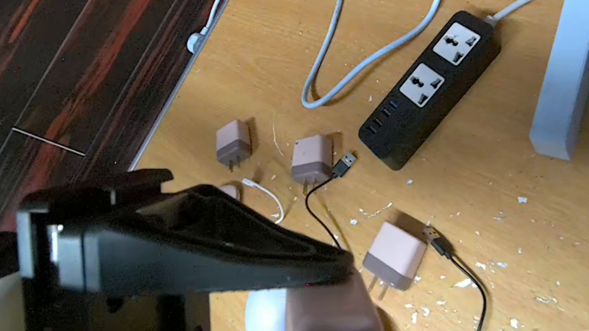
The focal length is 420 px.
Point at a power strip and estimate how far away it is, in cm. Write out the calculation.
Position in the image: (459, 55)
Edge pixels: (374, 154), (486, 22)
Apparent span = √((486 − 374)² + (154 − 22)²) = 173 px
Actual span ≈ 15.6 cm
Depth = focal length × actual span ÷ apparent span = 420 × 15.6 ÷ 173 = 37.9 cm
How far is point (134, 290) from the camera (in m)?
0.128
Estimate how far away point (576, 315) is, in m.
0.305
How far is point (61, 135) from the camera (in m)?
0.679
